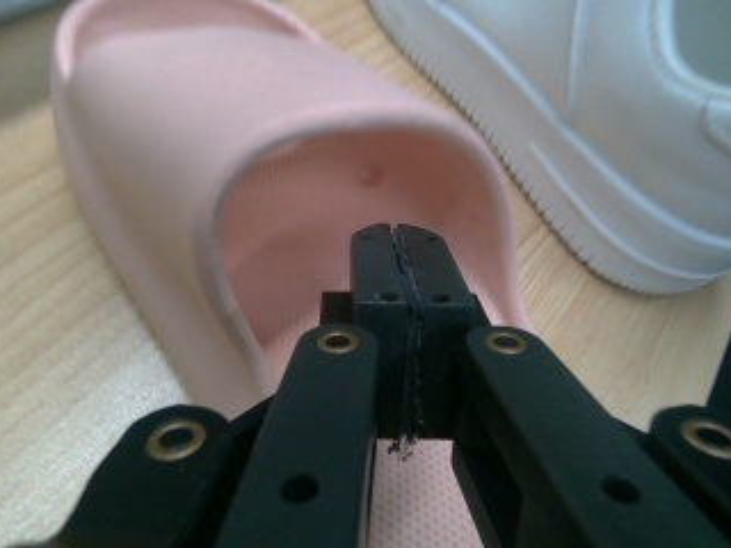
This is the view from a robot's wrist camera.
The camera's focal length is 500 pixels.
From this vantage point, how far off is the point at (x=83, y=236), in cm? 15.9 centimetres
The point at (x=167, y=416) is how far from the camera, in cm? 6.5 centimetres
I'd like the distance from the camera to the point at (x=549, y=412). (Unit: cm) 6.2 centimetres
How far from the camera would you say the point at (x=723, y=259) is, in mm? 178 millimetres
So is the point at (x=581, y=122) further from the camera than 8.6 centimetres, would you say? yep
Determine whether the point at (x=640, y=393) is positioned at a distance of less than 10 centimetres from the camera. nope
